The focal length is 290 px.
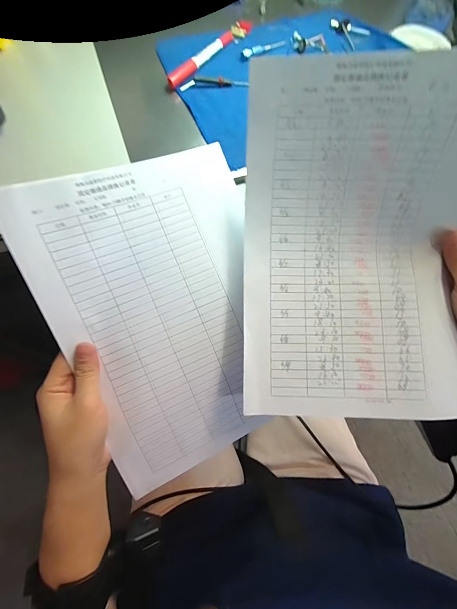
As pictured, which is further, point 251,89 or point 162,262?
point 162,262

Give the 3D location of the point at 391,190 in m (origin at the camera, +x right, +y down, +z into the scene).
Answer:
(0.143, -0.100, 0.251)

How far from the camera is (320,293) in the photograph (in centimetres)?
26.4

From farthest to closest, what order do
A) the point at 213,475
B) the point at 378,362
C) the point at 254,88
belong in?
the point at 213,475 → the point at 378,362 → the point at 254,88

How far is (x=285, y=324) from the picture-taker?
0.26 meters

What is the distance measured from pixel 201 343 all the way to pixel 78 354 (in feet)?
0.35

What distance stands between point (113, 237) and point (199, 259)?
8.1 cm

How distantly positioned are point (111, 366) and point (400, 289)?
0.899ft

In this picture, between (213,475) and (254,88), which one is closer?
(254,88)

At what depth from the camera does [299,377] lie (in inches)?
10.06

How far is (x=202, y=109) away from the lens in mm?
351

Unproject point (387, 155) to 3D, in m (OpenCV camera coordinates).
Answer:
(0.132, -0.124, 0.238)

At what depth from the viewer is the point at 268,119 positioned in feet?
0.77

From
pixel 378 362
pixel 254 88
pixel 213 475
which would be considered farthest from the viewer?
pixel 213 475

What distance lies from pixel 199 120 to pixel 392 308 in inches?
11.87

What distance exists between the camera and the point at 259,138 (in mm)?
241

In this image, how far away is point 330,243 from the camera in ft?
0.87

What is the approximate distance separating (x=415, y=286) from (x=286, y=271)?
0.384ft

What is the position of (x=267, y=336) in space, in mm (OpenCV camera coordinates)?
(35, 29, 259)

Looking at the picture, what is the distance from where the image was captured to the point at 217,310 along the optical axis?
0.28 metres

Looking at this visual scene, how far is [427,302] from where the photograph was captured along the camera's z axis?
0.26 meters

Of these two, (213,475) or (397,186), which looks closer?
(397,186)

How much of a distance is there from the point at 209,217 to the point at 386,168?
162 mm
